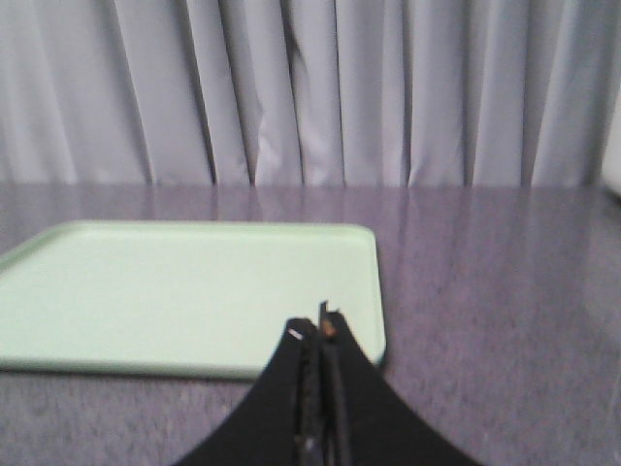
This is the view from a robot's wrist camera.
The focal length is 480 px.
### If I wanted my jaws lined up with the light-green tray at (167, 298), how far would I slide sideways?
12.7 cm to the left

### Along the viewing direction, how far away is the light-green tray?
41.8 cm

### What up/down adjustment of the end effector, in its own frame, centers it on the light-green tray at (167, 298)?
13.8 cm down

